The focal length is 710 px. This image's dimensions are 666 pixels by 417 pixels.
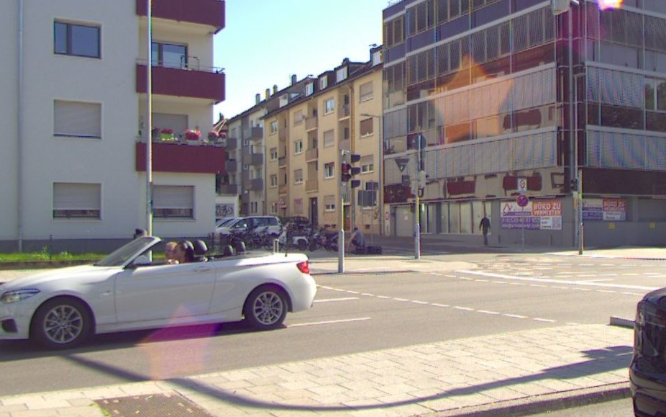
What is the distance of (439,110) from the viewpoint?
45.9 m

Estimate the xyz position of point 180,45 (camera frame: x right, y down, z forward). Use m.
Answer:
(-6.03, -6.25, 28.49)

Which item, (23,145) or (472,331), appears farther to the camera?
(23,145)

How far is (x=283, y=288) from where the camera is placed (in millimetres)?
10160

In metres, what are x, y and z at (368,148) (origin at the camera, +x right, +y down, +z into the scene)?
(2.81, -4.52, 55.05)

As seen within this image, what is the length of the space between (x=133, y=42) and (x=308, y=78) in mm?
44195

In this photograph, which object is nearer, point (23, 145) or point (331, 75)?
point (23, 145)

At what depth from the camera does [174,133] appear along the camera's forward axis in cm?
2830

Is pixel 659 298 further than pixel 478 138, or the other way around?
pixel 478 138

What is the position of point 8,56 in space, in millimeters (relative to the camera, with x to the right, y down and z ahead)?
(-10866, -4915, 24235)

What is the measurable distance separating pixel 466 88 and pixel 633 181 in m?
11.2

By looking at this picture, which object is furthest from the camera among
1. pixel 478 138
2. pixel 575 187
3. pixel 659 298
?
pixel 478 138

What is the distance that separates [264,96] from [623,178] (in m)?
47.8

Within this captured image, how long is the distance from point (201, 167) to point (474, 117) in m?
21.3

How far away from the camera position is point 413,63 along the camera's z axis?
160 feet

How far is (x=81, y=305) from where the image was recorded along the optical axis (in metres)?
8.97

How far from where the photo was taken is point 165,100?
2800 cm

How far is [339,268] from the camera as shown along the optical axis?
1061 cm

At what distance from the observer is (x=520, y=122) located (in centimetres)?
3938

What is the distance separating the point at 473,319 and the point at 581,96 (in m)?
29.9

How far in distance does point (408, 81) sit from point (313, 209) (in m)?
20.5

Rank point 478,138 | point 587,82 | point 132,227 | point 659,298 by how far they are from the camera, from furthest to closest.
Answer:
point 478,138 → point 587,82 → point 132,227 → point 659,298

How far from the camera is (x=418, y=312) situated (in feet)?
35.5
